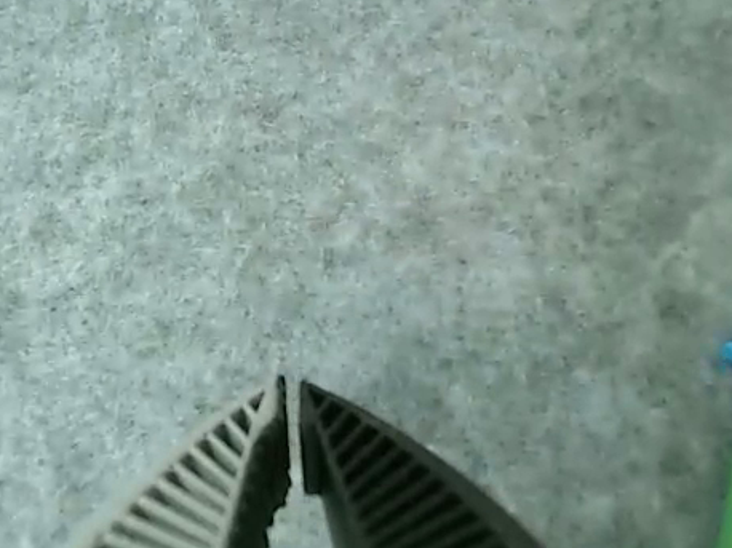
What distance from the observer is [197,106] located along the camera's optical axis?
7.02 inches

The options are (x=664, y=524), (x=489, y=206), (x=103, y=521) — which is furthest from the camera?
(x=489, y=206)

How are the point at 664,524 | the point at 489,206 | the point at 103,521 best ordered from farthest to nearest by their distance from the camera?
the point at 489,206 → the point at 664,524 → the point at 103,521

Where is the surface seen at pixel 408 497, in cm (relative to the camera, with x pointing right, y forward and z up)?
(0.6, 9.6, -3.0)

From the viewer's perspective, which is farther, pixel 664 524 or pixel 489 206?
pixel 489 206

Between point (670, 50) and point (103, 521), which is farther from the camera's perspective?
point (670, 50)

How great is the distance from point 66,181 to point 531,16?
0.387ft

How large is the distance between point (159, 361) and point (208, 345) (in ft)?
0.04

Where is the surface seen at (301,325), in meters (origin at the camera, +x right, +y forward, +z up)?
(-0.014, 0.161, -0.011)

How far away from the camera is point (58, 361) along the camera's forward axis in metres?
0.17

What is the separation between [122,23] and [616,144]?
12.5 cm

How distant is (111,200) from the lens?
0.577 ft

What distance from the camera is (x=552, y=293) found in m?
0.15

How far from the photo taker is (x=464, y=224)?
0.528 ft

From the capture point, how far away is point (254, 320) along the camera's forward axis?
16.3 centimetres

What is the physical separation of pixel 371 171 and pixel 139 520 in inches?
3.90

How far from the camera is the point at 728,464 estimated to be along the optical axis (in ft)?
0.46

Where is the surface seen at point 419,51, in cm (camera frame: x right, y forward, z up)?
(1.3, 17.3, 5.2)

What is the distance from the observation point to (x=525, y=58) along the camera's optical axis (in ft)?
0.55

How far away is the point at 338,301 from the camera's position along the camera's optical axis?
161mm

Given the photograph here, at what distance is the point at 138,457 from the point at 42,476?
2.3 cm

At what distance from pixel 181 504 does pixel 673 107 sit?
0.432 feet
